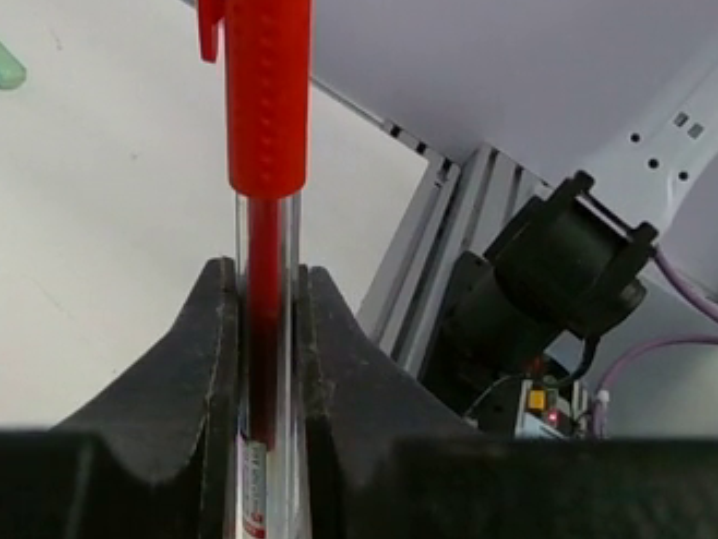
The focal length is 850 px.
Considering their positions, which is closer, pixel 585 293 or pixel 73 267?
pixel 73 267

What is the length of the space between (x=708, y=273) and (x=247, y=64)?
858 mm

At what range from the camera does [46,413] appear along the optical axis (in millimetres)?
410

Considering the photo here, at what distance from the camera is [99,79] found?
0.614 meters

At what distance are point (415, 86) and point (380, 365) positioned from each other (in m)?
0.787

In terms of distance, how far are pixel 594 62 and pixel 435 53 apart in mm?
151

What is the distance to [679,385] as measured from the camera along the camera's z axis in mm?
733

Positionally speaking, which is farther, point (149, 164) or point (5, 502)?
point (149, 164)

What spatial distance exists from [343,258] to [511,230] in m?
0.124

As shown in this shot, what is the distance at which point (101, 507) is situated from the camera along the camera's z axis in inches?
1.68

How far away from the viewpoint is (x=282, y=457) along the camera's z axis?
132 millimetres

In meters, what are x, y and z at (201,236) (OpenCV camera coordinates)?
(-0.104, -0.022, 0.555)

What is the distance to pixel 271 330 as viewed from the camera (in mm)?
124

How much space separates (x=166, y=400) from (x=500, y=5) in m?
0.770

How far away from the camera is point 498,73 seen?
0.832 m

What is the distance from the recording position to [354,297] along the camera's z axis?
596 millimetres

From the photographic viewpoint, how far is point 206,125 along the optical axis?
64.6cm

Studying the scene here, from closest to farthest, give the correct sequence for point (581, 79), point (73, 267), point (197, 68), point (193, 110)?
point (73, 267) < point (193, 110) < point (197, 68) < point (581, 79)

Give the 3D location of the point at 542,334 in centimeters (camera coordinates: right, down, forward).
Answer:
(11.8, 4.1, 57.0)

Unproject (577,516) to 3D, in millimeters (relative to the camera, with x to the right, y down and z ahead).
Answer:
(8, 9, 35)

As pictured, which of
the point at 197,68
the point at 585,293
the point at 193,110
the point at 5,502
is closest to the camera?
the point at 5,502

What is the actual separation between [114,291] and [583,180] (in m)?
0.284
